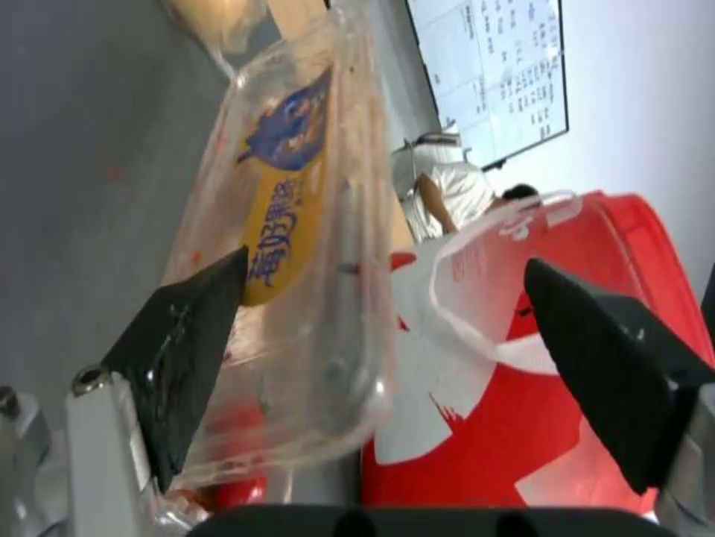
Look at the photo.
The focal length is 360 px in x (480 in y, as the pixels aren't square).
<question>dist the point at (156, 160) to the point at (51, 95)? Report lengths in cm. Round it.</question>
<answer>approx 5cm</answer>
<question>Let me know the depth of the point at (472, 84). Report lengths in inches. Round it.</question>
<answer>I'd say 117in.</answer>
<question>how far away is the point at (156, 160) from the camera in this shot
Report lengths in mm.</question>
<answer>Roughly 202mm from the viewpoint.</answer>
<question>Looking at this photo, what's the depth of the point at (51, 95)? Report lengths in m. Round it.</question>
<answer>It's roughly 0.16m from the lens.</answer>
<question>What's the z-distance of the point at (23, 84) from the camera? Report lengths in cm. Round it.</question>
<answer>Roughly 15cm.</answer>
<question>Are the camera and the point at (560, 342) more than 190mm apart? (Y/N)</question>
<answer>N</answer>
